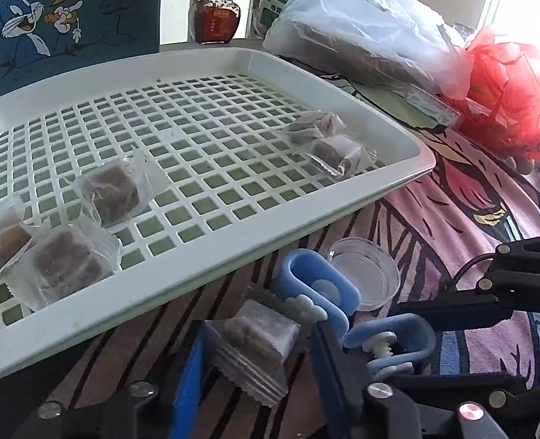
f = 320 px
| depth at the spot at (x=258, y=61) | 0.322 m |
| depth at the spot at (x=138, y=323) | 0.122 m |
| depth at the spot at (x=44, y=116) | 0.213 m |
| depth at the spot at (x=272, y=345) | 0.106 m |
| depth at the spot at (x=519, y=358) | 0.135 m |
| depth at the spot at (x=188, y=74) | 0.295 m |
